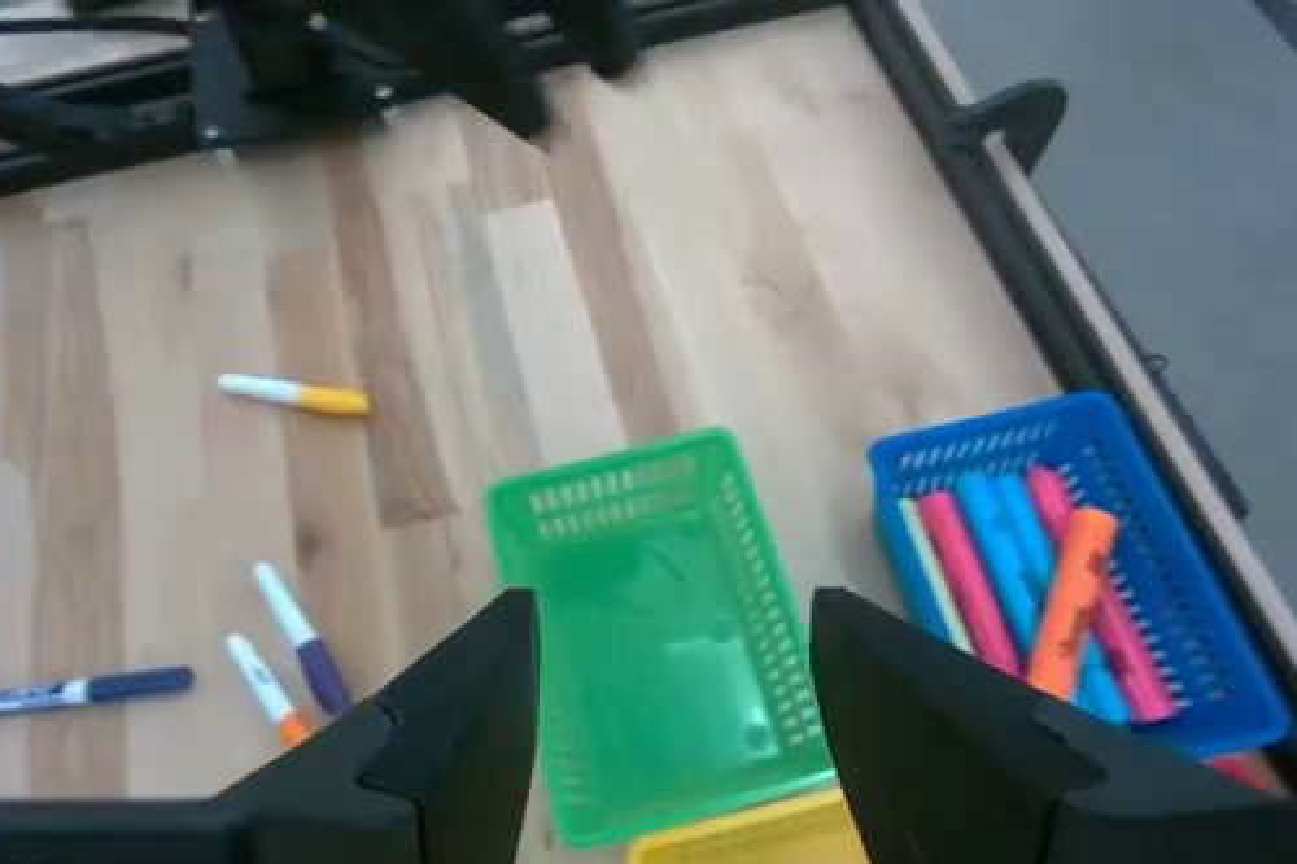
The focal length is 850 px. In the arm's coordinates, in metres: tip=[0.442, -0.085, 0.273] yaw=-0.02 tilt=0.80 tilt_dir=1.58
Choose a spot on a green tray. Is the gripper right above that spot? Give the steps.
Green tray: pixel (680, 727)
Spot straight below the gripper: (638, 792)
Gap right in the image ≈ 0.019 m
Gap up in the image ≈ 0.027 m
Image right, in the arm's axes = (cos(yaw), sin(yaw)) = (cos(-0.02), sin(-0.02)) = (1.000, -0.020)
Image up, in the arm's axes = (-sin(yaw), cos(yaw)) = (0.020, 1.000)
Move = gap right · image right + gap up · image up = 0.019 · (1.000, -0.020) + 0.027 · (0.020, 1.000) = (0.020, 0.027) m
Target = tip + move = (0.442, -0.085) + (0.020, 0.027) = (0.462, -0.058) m
Distance to move = √(0.020² + 0.027²) = 0.034 m
Lined up (within 0.02 m)? 0.034 ≥ 0.02, so no
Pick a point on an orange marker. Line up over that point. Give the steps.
Orange marker: pixel (1090, 540)
Spot straight below the gripper: (638, 792)
Gap right in the image ≈ 0.198 m
Gap up in the image ≈ 0.099 m
Image right, in the arm's axes = (cos(yaw), sin(yaw)) = (cos(-0.02), sin(-0.02)) = (1.000, -0.020)
Image up, in the arm's axes = (-sin(yaw), cos(yaw)) = (0.020, 1.000)
Move = gap right · image right + gap up · image up = 0.198 · (1.000, -0.020) + 0.099 · (0.020, 1.000) = (0.200, 0.095) m
Target = tip + move = (0.442, -0.085) + (0.200, 0.095) = (0.642, 0.010) m
Distance to move = √(0.200² + 0.095²) = 0.221 m
Lined up before moving (within 0.02 m)? 0.221 ≥ 0.02, so no
